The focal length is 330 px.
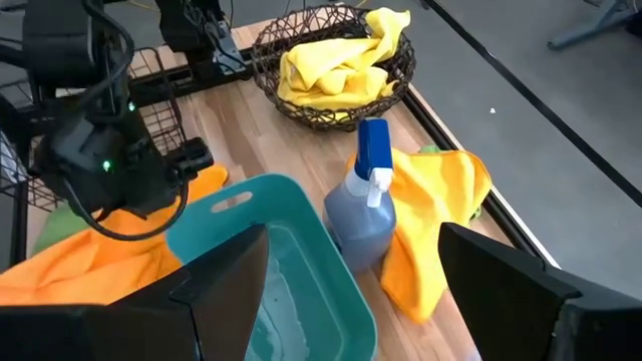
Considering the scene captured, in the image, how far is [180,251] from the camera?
16.60 inches

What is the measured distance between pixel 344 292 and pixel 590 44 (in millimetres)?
2740

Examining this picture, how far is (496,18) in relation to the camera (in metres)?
2.38

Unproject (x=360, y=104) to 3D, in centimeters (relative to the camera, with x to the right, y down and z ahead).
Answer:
(5.9, -13.8, 59.4)

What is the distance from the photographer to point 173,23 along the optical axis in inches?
22.55

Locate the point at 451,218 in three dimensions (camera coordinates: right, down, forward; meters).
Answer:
(0.195, 0.058, 0.512)

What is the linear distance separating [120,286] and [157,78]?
45.4 cm

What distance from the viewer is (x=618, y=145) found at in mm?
1760

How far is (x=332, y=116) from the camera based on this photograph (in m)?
0.57

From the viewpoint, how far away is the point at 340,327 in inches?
18.15

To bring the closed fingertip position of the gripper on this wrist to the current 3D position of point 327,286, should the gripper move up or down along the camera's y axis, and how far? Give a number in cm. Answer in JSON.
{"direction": "down", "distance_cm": 13.7}

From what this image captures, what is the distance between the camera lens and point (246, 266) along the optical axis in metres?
0.08

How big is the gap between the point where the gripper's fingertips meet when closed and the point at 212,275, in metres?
0.05

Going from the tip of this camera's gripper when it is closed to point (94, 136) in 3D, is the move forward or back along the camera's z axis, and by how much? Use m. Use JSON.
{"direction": "forward", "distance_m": 0.211}

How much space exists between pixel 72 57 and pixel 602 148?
2250 millimetres

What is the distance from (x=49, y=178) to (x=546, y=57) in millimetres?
2645

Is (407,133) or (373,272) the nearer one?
(373,272)

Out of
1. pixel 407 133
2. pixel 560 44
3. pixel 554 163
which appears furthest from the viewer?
pixel 560 44

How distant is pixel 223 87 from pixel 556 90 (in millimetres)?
2092

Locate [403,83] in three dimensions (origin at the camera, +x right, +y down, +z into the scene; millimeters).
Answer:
(141, -181, 608)

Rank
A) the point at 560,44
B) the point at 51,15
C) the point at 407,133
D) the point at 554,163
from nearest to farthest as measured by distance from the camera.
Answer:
the point at 51,15, the point at 407,133, the point at 554,163, the point at 560,44

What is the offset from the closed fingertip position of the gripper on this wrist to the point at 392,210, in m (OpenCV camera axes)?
(0.074, 0.019, 0.315)

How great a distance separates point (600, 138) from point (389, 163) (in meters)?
2.10

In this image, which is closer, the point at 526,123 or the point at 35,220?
the point at 35,220

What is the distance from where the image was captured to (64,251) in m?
0.48

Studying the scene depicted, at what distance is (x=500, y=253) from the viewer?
81mm
